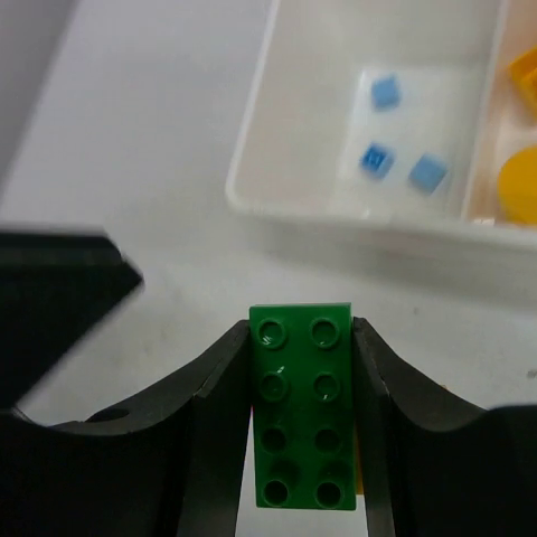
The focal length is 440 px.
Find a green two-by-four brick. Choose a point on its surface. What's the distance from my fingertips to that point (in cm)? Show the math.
Where the fingertips would meet: at (304, 329), depth: about 14.9 cm
Green two-by-four brick: at (302, 408), depth: about 13.3 cm
Ahead = object depth - fingertip depth = 13.3 - 14.9 = -1.6 cm
Right of the fingertips: about 0.0 cm
Down from the fingertips: about 2.2 cm
Distance = sqrt(ahead^2 + right^2 + down^2) = sqrt((-1.6)^2 + 0.0^2 + 2.2^2) = 2.7 cm
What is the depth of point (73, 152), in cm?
43.0
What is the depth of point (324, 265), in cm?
29.4
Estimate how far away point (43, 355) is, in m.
0.137
